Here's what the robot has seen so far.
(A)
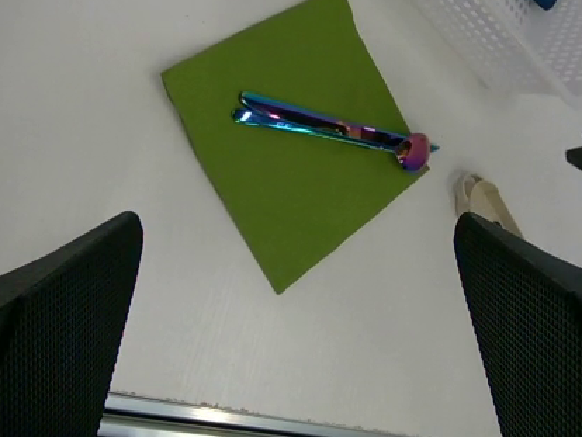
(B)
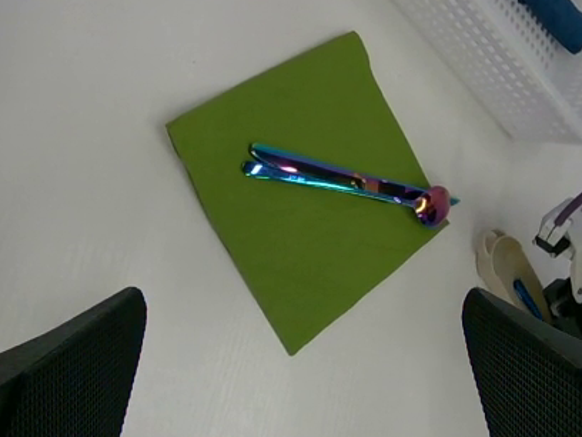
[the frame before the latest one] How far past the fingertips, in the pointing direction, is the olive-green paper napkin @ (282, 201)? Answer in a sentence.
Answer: The remaining forward travel before the fingers are even with the olive-green paper napkin @ (282, 201) is 18.2cm.
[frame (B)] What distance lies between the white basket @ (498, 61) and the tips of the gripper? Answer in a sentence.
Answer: Measured from the fingertips, the white basket @ (498, 61) is 40.2cm away.
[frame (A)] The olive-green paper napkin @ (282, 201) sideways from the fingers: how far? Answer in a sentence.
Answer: The TCP must translate sideways to align with the olive-green paper napkin @ (282, 201), by 1.7cm left.
